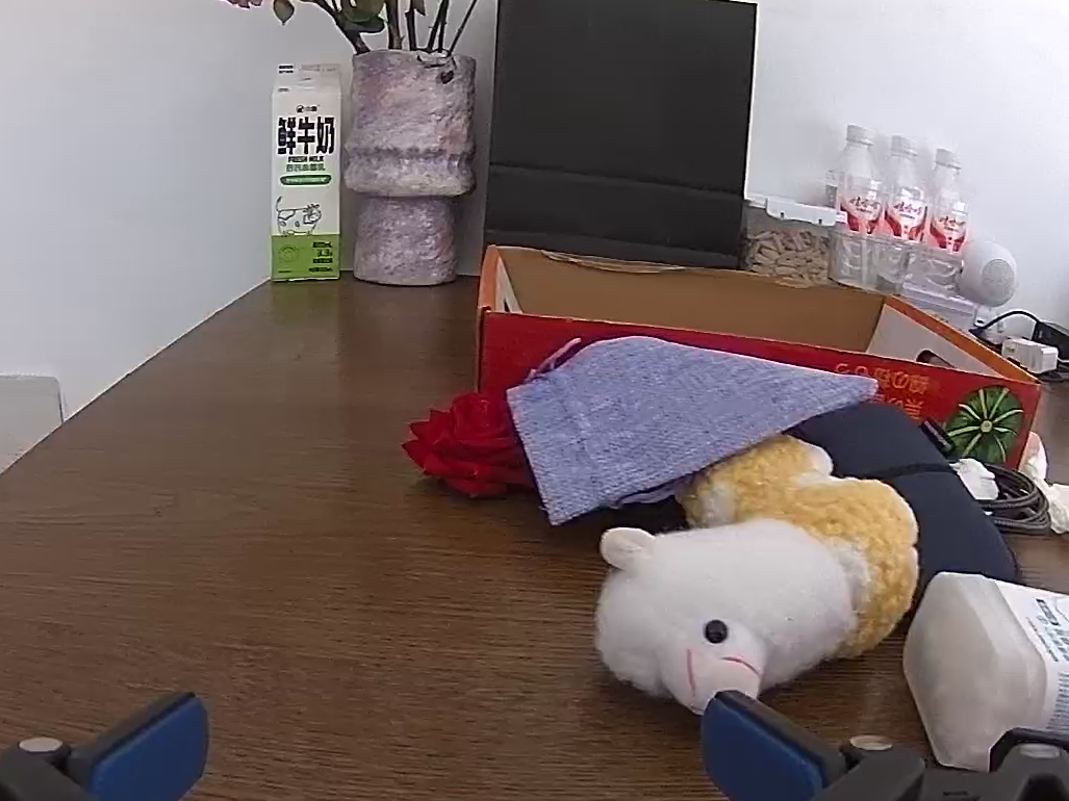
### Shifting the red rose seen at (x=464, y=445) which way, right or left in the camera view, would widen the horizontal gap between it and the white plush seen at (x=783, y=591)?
left

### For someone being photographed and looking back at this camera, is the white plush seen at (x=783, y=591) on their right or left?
left

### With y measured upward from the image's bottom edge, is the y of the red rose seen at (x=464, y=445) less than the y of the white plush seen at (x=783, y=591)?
no

